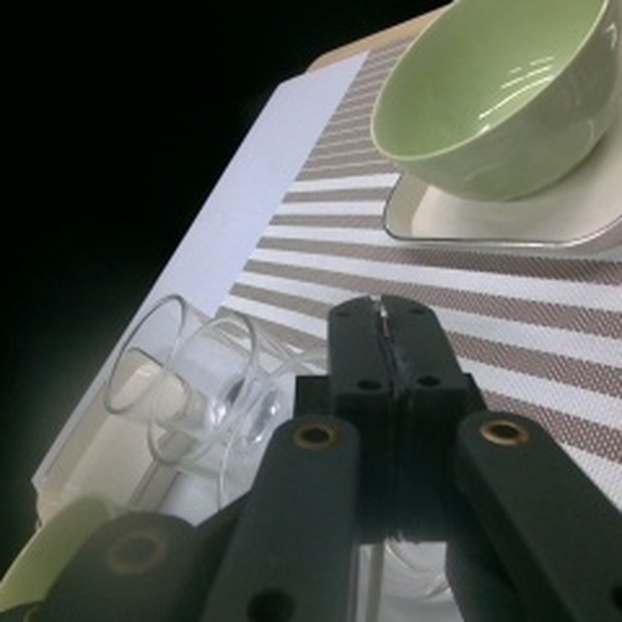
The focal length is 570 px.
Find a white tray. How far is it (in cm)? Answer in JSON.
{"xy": [574, 218], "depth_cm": 25.3}
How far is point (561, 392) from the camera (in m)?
0.219
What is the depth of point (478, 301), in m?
0.272
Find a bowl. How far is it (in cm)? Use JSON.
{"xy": [498, 99], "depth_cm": 30.9}
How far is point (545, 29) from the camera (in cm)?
28.0
